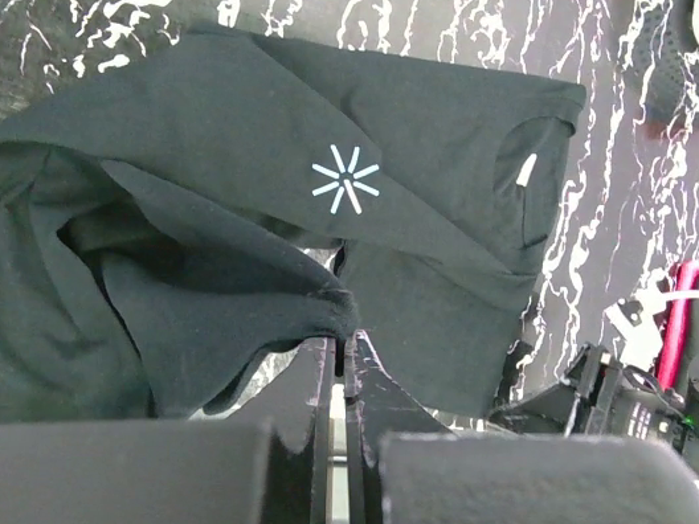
Q: I need the actual distance from point (152, 211) to point (77, 254), not the on-screen one. I need it in centimetres.
A: Roughly 6.2 centimetres.
Q: I need to know which is nearer the camera, point (9, 404) or point (612, 250).
A: That would be point (9, 404).
Q: Can you tell how far point (77, 254) is from the camera? I need it in centimetres.
A: Looks like 33.6 centimetres.
Q: Could you estimate how far point (152, 211) is from the camera? I need it in centimetres.
A: Point (152, 211) sits about 32.5 centimetres away.
